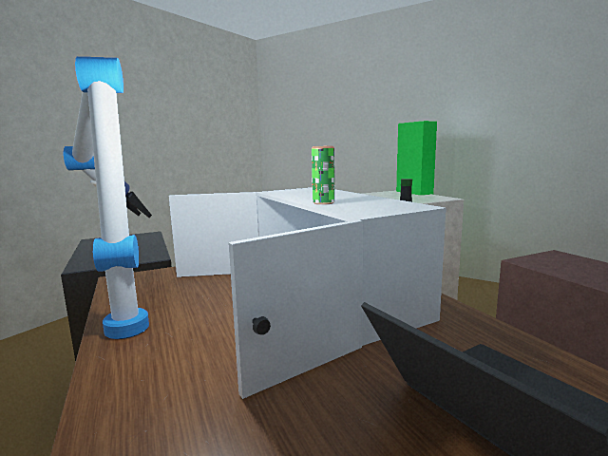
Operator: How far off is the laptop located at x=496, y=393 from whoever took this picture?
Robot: 0.40m
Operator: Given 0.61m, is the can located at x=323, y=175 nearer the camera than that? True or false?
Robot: false
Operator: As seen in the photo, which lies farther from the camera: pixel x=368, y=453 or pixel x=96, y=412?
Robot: pixel x=96, y=412
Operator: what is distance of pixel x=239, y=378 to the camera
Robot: 0.60m
